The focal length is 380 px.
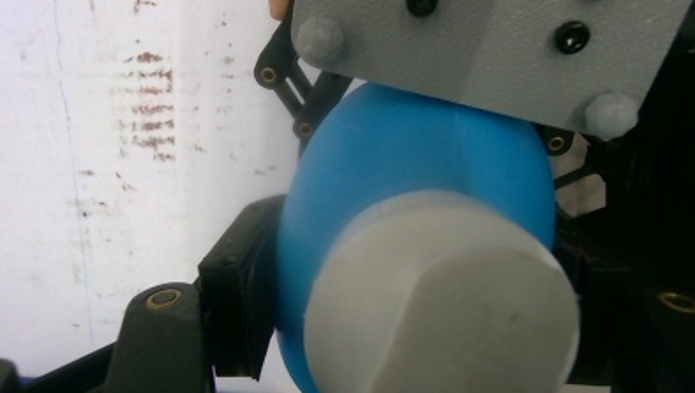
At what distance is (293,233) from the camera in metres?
0.079

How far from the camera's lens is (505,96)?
0.069m

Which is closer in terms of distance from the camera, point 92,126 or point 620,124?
point 620,124

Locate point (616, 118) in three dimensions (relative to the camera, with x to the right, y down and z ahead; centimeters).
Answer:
(4.9, -1.4, 6.8)

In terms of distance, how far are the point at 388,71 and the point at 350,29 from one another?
10 millimetres

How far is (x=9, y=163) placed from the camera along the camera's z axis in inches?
10.42

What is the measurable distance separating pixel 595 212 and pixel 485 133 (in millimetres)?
417

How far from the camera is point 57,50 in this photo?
0.247 metres

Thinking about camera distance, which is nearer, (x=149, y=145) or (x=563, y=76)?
(x=563, y=76)

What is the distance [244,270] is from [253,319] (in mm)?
10

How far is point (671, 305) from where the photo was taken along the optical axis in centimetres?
6.3

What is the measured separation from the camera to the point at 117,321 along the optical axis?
285mm

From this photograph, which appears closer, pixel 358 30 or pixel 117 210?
pixel 358 30

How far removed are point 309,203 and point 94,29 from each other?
249 mm

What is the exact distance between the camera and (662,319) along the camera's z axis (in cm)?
5.9

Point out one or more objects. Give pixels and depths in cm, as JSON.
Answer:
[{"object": "rounded blue plastic bottle", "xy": [404, 163], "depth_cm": 7.1}]

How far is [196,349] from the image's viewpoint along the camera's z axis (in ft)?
0.186

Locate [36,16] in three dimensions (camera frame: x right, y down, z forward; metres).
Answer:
(-0.195, -0.113, 0.244)
